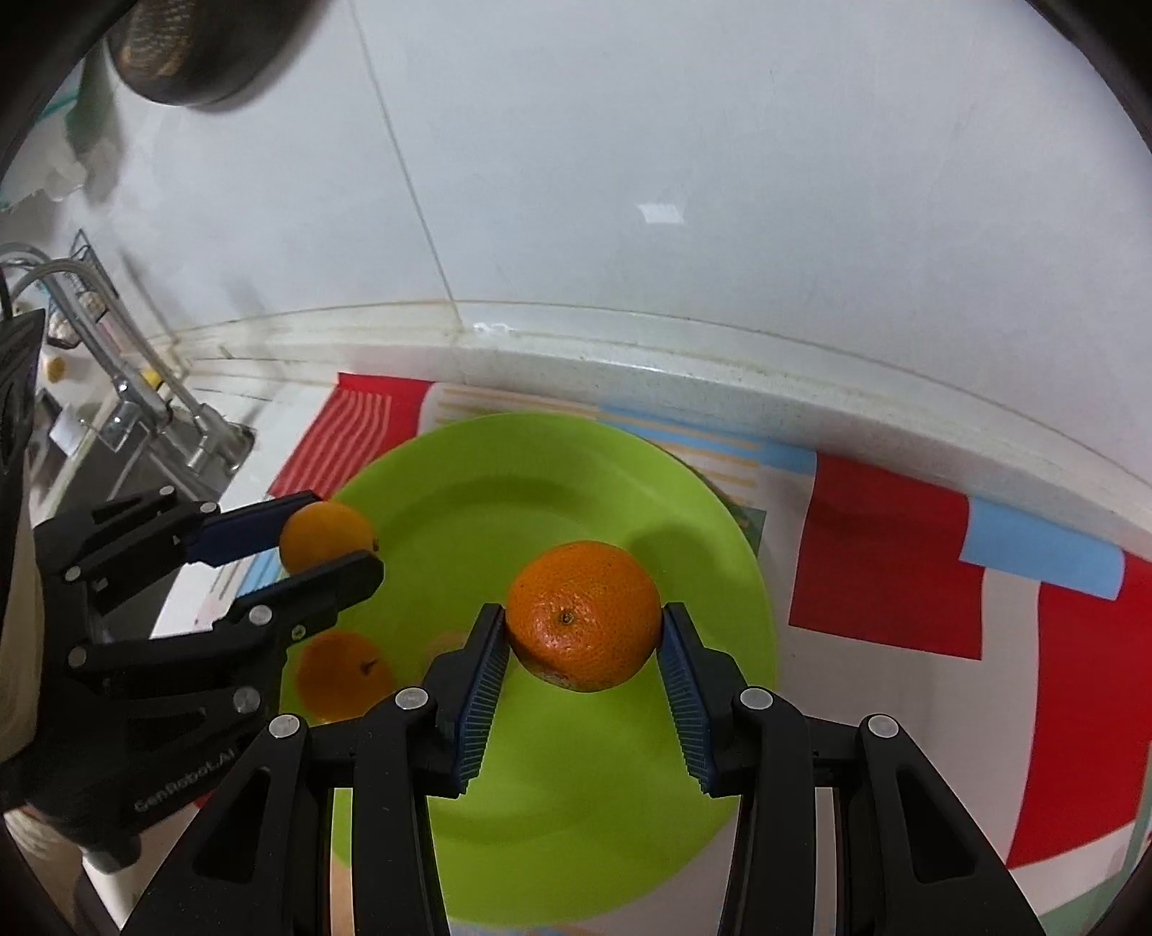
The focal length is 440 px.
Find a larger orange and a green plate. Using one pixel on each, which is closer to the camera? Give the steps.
Larger orange: at (582, 612), depth: about 9.6 cm
Green plate: at (582, 811), depth: about 12.3 cm
Comparison: 9.6 < 12.3
Closer to the camera: larger orange
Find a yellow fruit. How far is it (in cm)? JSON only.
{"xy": [322, 531], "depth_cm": 13.1}
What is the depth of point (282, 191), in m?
0.160
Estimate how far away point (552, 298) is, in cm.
18.7
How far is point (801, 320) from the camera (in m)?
0.150
